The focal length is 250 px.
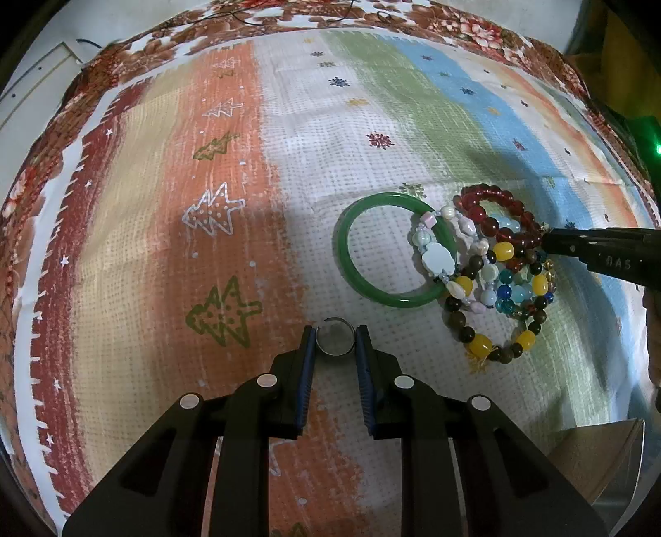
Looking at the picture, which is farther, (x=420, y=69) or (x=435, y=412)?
(x=420, y=69)

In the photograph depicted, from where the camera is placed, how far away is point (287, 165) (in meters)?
0.17

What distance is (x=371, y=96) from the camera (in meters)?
0.21

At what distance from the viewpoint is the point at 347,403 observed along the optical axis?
111 mm

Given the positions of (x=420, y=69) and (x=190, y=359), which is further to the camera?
(x=420, y=69)

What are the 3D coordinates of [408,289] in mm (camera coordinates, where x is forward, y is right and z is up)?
(138, 41, -9)

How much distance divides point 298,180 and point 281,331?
9.9 centimetres

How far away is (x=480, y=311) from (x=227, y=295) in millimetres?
142

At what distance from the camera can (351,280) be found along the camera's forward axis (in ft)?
0.45

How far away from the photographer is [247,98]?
0.666 ft

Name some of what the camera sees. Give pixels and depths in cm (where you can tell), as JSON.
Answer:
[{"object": "silver open-band ring", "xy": [335, 339]}, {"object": "striped cloth", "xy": [288, 165], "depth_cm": 16.7}]

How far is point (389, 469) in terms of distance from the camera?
0.317 feet

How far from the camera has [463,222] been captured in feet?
0.47

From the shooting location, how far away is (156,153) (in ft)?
0.56

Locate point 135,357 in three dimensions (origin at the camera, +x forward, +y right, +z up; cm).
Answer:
(10.9, -11.7, -5.0)

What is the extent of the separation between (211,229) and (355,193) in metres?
0.10

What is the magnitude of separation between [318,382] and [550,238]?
201mm

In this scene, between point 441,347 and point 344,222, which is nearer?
point 441,347
